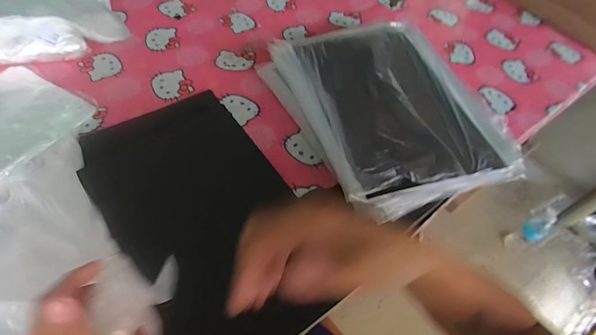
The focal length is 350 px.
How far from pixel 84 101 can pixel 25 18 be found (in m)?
0.186

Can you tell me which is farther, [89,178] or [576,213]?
[576,213]

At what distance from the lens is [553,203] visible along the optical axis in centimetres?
195.4

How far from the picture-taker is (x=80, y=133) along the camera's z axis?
0.591 metres

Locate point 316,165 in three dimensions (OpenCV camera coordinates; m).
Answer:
(0.032, -0.003, 0.603)

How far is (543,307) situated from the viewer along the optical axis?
1.628 m

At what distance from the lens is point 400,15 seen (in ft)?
2.925

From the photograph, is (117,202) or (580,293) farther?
(580,293)

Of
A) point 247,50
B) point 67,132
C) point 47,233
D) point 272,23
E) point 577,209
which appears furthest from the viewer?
point 577,209

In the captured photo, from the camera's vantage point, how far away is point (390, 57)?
28.25 inches

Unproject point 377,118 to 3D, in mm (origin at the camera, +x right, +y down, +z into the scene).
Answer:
(134, -83, 589)

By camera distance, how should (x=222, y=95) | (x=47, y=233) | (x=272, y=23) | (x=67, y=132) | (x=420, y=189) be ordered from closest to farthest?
(x=47, y=233) → (x=420, y=189) → (x=67, y=132) → (x=222, y=95) → (x=272, y=23)

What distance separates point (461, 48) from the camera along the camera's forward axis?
2.791ft

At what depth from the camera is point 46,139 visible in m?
0.571

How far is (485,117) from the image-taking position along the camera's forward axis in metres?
0.638

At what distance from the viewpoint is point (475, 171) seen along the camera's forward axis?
0.555m

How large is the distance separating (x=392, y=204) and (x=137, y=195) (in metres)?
0.411

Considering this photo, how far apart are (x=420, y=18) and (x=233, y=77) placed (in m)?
0.528

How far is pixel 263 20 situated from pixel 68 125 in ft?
1.631

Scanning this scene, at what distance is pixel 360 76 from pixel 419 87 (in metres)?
0.114

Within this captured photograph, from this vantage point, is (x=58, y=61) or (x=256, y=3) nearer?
(x=58, y=61)

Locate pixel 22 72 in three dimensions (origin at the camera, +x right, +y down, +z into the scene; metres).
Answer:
(-0.527, -0.182, 0.665)

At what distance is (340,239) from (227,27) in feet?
2.377
